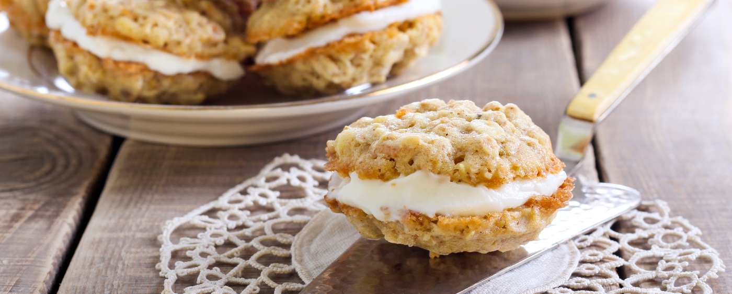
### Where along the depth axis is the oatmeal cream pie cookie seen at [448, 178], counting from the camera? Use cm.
Roughly 26.2 cm from the viewpoint.

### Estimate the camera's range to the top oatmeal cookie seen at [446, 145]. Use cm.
Depth: 26.4 cm.

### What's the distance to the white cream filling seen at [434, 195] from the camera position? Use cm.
26.2 cm or so.

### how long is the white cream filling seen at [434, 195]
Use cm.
6.5 cm.

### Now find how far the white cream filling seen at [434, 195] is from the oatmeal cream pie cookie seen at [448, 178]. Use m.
Just about 0.006 m.

